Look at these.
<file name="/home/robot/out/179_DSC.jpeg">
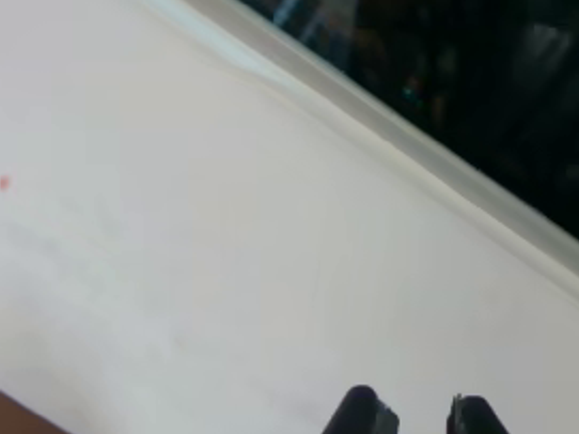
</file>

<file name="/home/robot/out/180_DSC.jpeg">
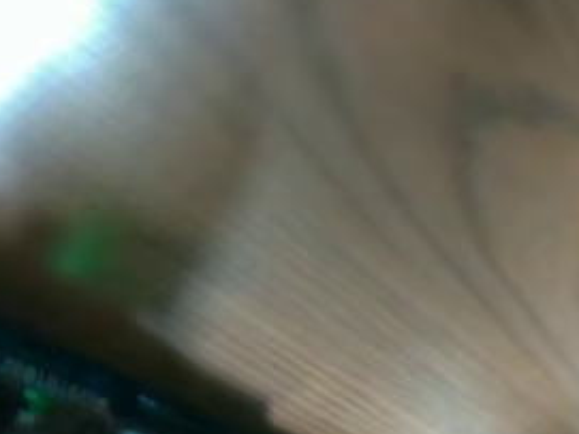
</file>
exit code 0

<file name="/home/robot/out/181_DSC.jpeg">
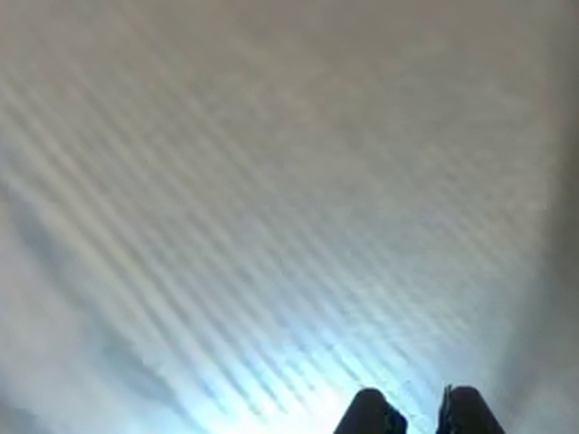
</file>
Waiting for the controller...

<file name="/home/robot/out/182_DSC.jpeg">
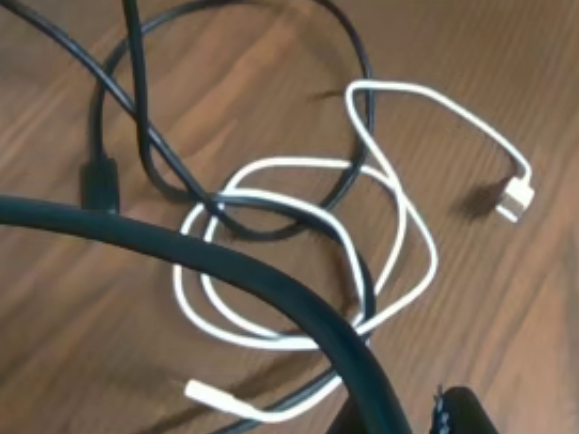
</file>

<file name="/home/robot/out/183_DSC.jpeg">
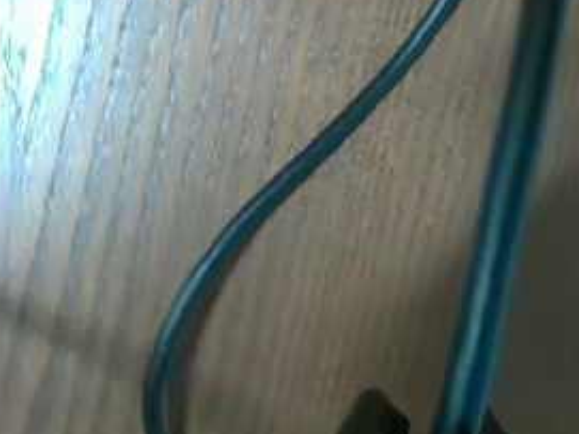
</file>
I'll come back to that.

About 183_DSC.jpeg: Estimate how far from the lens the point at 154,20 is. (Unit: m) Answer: 0.165
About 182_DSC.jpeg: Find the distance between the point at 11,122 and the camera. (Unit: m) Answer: 0.365
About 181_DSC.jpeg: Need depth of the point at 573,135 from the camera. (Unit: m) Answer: 0.215
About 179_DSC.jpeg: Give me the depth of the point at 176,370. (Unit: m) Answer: 0.582
